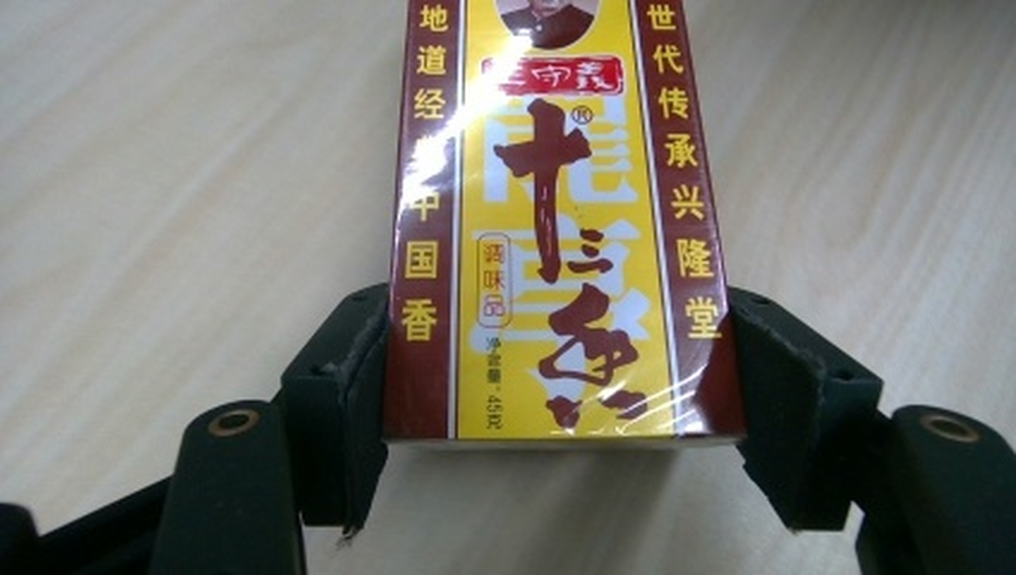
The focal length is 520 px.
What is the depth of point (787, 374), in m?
0.069
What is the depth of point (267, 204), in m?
0.143
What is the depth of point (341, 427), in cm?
6.4
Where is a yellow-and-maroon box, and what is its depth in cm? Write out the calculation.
Pixel: (561, 341)
Opposite edges: (396, 220), (715, 220)
Span in pixels = 715 - 396 = 319 px
Real span ~ 5.1 cm
Distance from the camera = focal length * real span / span in pixels = 520 * 5.1 / 319 = 8.3 cm
